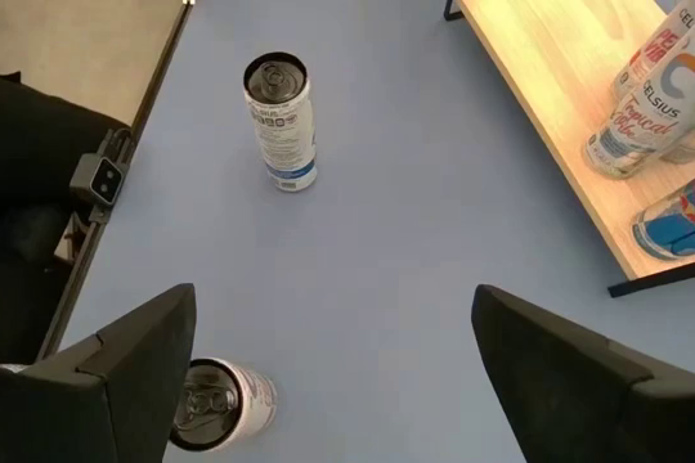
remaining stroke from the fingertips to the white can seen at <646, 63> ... 27.6 centimetres
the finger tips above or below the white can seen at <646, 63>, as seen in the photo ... below
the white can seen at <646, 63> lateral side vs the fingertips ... right
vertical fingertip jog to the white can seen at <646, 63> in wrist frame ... 6.7 centimetres up
